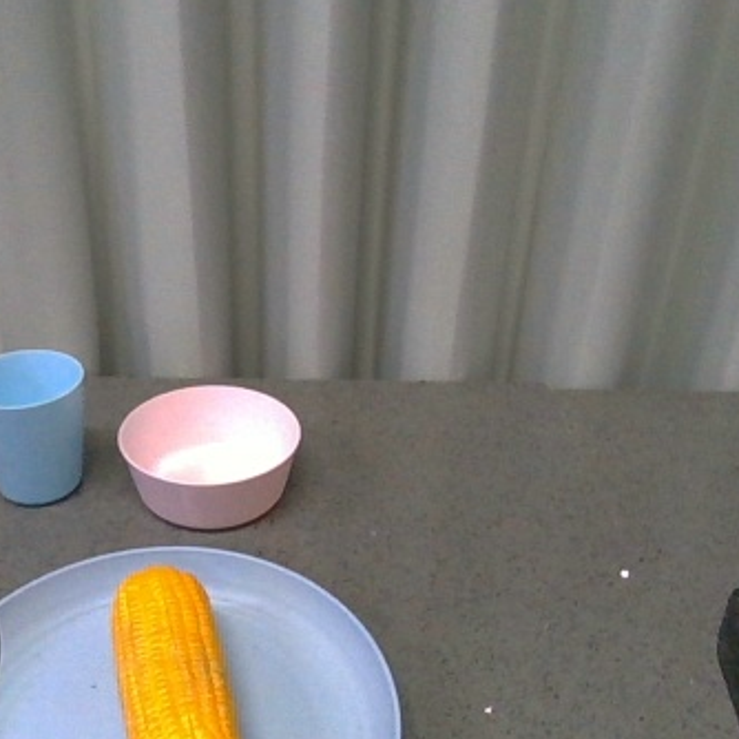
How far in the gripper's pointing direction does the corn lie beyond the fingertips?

19.2 cm in the pointing direction.

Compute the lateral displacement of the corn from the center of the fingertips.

Roughly 4.9 cm to the left.

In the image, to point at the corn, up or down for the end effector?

Down, in the image.

